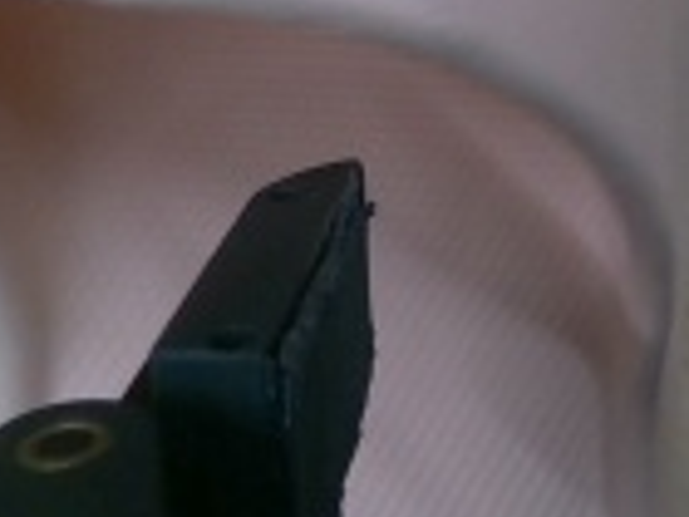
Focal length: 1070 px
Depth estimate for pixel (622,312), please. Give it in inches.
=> 6.4 inches, roughly.
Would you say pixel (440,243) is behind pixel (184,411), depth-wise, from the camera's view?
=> yes
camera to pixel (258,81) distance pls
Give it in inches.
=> The camera is 6.7 inches from pixel (258,81).
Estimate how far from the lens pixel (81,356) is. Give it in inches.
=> Its depth is about 6.7 inches.
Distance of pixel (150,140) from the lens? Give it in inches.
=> That's 6.7 inches.
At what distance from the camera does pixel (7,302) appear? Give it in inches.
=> Roughly 6.6 inches.
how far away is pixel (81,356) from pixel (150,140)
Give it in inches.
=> 1.3 inches
